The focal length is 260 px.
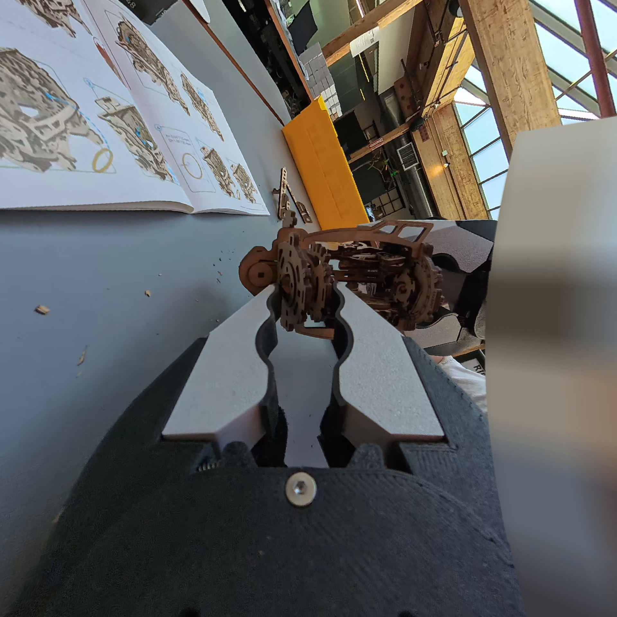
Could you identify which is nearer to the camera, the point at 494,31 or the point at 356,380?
the point at 356,380

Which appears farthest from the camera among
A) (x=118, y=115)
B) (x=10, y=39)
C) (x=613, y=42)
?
(x=613, y=42)

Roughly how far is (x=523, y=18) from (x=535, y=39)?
0.943 feet

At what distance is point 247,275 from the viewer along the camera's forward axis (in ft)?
0.470

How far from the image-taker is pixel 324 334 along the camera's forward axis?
15.3 cm

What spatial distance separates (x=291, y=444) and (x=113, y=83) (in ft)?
0.806

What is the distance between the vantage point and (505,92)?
3426 millimetres

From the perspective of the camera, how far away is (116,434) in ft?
0.209

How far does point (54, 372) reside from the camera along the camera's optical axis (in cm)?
8.5

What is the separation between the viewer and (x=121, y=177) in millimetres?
119

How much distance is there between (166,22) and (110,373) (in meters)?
0.329

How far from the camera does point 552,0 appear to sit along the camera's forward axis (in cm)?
399.1

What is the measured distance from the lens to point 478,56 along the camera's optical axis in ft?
11.620

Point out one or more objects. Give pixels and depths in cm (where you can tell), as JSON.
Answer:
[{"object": "yellow bin", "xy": [324, 170], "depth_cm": 55.8}, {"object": "open instruction booklet", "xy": [101, 134], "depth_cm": 11.7}, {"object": "wooden gear model", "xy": [350, 283]}, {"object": "grey table", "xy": [101, 299], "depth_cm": 10.6}]

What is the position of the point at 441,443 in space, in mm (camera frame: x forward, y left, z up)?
(62, -32, -32)

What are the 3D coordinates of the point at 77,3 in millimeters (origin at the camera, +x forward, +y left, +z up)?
(141, 126, 166)

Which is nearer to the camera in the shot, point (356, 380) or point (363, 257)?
point (356, 380)

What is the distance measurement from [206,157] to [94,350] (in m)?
0.176
